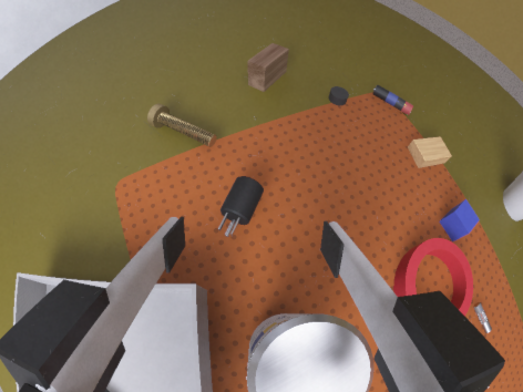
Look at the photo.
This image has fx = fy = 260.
Question: In this picture, the block at pixel <459, 220> is left of the gripper or right?
Answer: right

Question: Give me the side offset to the cap, measured from the fingertips. A rough figure will do.
Answer: right: 0.12m

Question: if the hand moves 0.18m straight ahead, does it still fall short of the charger
Return a boolean.
Answer: false

Question: The bolt: still ahead of the fingertips after they advance 0.1m in the direction they face? Return a boolean.
Answer: true

Question: Starting from the current fingertip position, how should the arm move in the gripper frame to reach the roll of tape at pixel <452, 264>? A rough figure will do.
Answer: right: 0.23m, then down: 0.07m, then forward: 0.06m

Question: How far from the camera would you say the cap is? A rough figure will do.
Answer: 0.33m

